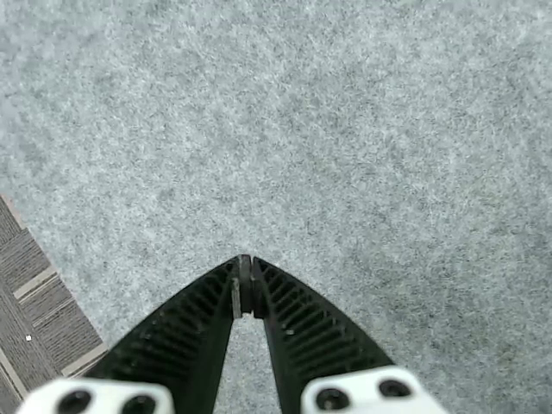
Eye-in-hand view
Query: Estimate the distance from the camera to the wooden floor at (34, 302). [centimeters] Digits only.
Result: 93.9
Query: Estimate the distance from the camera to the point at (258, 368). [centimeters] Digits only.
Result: 21.0
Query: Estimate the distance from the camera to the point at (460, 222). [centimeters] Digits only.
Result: 19.2
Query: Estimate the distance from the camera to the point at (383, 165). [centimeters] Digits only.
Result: 19.6
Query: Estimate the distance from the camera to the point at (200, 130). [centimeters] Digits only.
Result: 20.9
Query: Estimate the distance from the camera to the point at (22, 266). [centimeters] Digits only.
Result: 93.9
